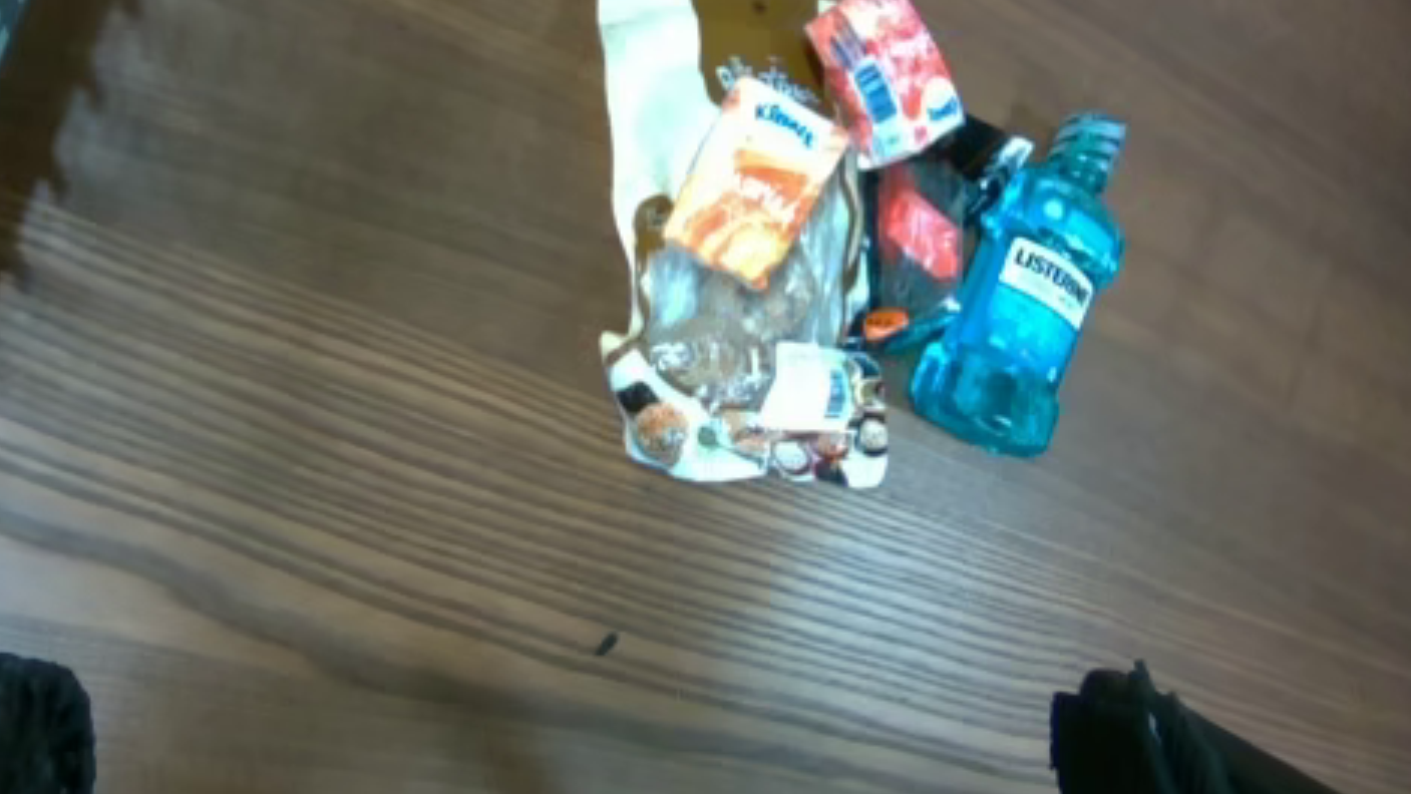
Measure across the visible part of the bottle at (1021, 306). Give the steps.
Real size ≈ 17.9 cm
Edges: (968, 441), (1098, 114)
Size in the image = sqrt((1098 - 968)^2 + (441 - 114)^2) = 352 px
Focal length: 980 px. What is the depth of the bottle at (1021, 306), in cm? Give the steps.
Depth = focal length * real size / size in the image = 980 * 17.9 / 352 = 49.8 cm
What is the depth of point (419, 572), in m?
0.414
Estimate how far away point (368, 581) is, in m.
0.407
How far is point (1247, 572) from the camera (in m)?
0.575
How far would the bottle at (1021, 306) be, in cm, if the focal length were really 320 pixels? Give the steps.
Depth = focal length * real size / size in the image = 320 * 17.9 / 352 = 16.3 cm
